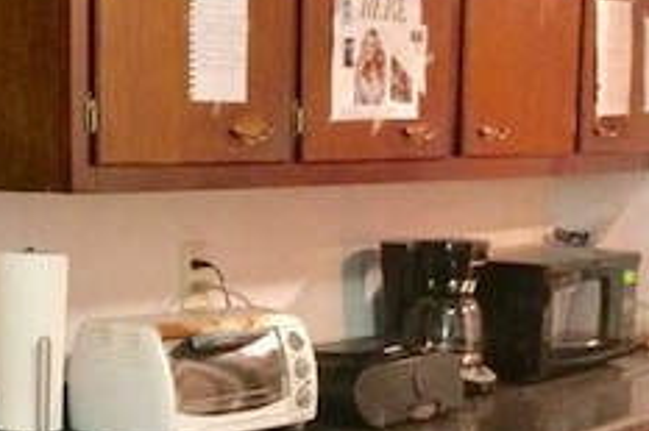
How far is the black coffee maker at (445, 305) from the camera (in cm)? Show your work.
Opposite edges: (468, 238), (468, 389)
Physical size ~ 30.3 cm
Apparent size = 389 - 238 = 151 px
Focal length ~ 1590 px
Distance = focal length * physical size / apparent size = 1590 * 30.3 / 151 = 319.1 cm
